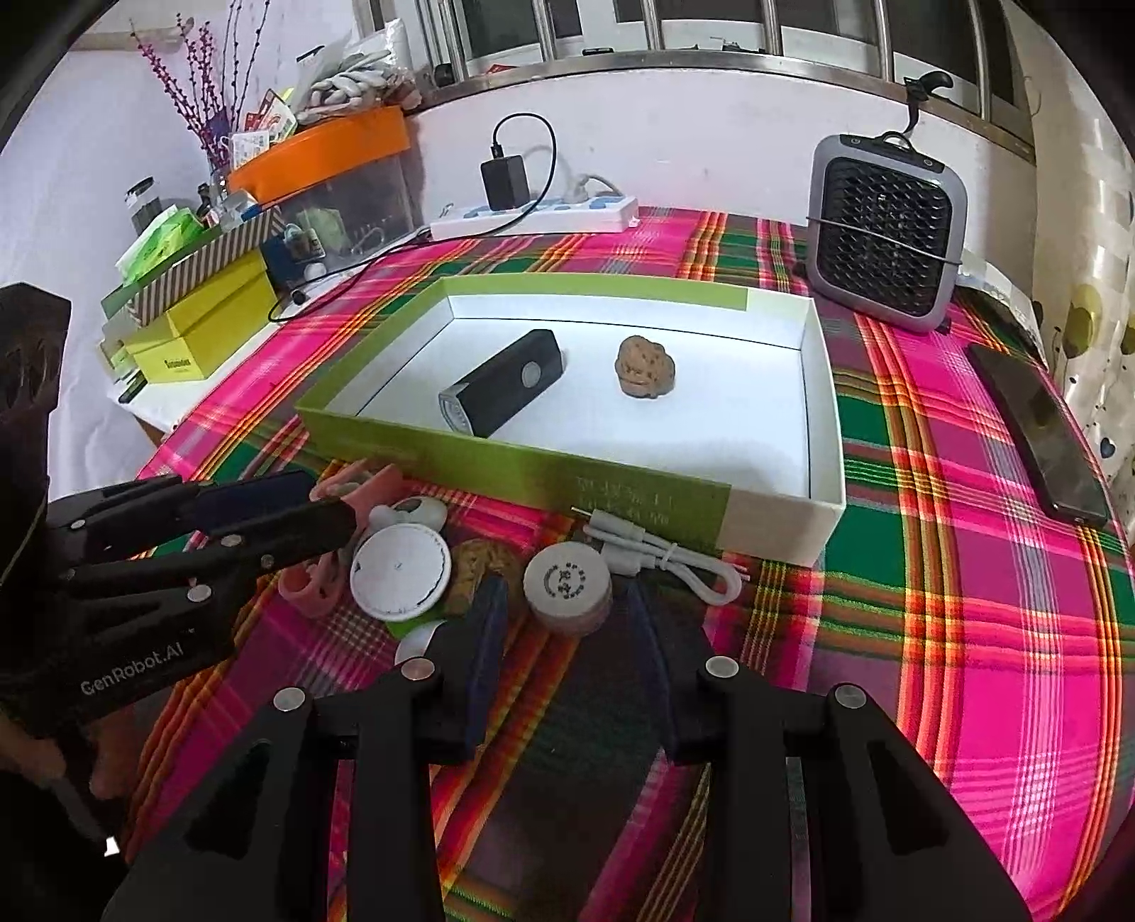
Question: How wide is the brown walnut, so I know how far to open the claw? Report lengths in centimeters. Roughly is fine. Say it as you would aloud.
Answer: three centimetres

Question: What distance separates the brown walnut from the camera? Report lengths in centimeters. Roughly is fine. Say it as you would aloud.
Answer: nineteen centimetres

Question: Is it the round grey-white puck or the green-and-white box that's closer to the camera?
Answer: the round grey-white puck

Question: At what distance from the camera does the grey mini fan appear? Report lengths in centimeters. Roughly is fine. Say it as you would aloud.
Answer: twenty centimetres

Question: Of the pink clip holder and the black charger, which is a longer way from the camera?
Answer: the black charger

